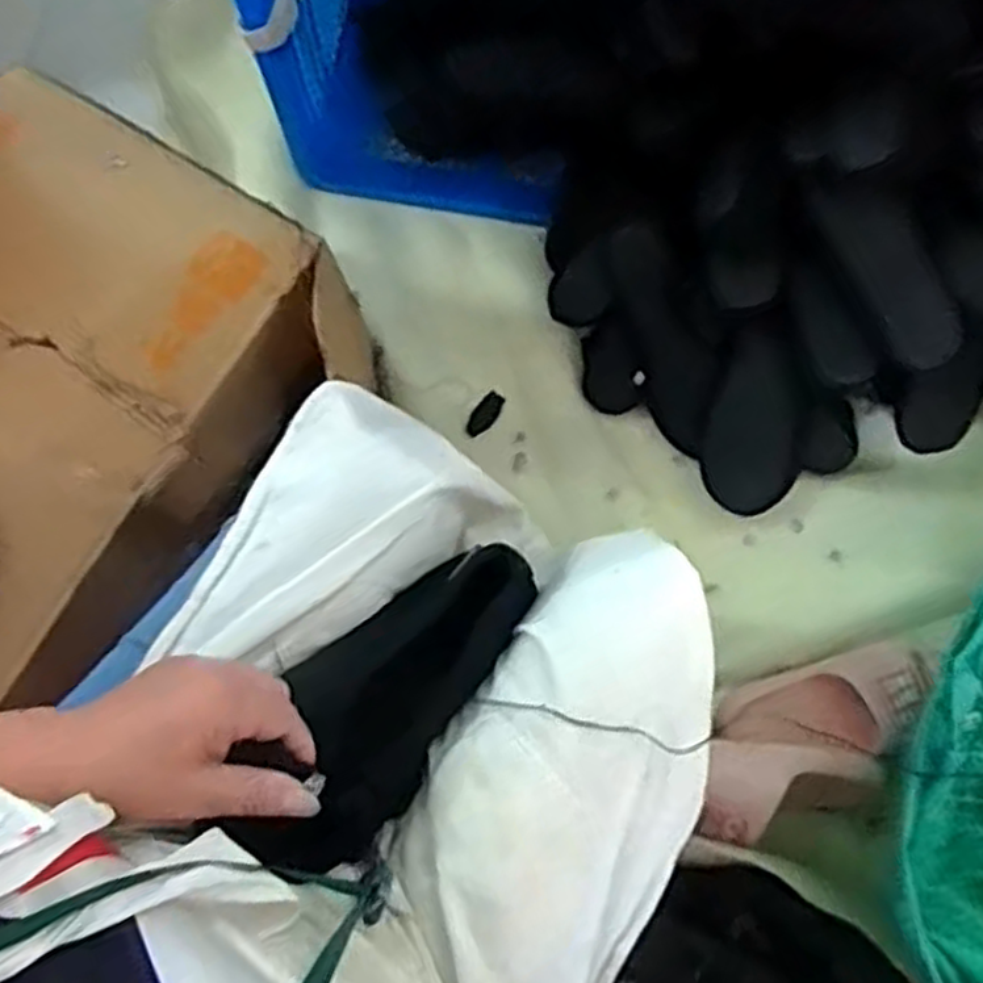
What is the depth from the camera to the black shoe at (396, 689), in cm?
55.5
